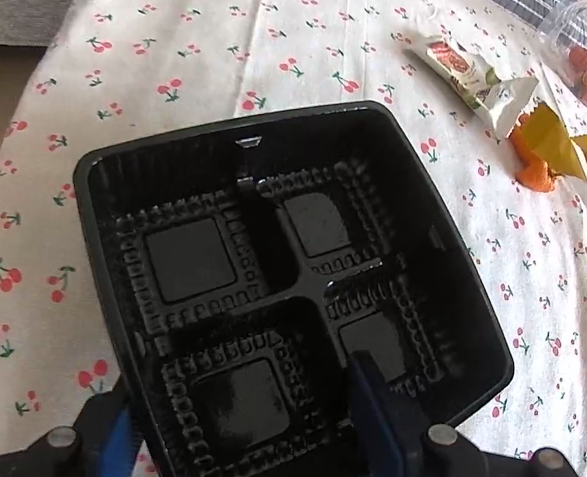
Point x=166, y=459 is at a depth of 80 millimeters.
From where the picture was taken, point x=557, y=158 is about 145 millimeters away.
The nearer to the camera, of point x=501, y=221 and point x=142, y=148, is point x=142, y=148.
